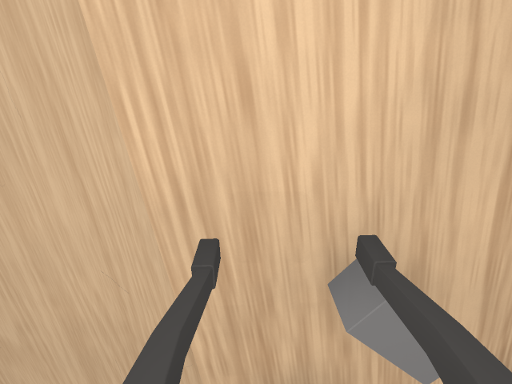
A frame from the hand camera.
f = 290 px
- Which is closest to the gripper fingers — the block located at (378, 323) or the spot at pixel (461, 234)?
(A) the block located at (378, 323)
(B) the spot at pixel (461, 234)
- A
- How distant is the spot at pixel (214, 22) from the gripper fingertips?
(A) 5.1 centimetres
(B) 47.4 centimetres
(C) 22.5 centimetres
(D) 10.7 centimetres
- D
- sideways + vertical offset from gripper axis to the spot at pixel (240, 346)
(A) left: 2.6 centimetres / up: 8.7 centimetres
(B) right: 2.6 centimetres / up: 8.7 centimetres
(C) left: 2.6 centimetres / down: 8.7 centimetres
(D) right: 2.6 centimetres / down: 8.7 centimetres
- C
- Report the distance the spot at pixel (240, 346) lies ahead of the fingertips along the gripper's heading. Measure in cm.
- 1.5 centimetres
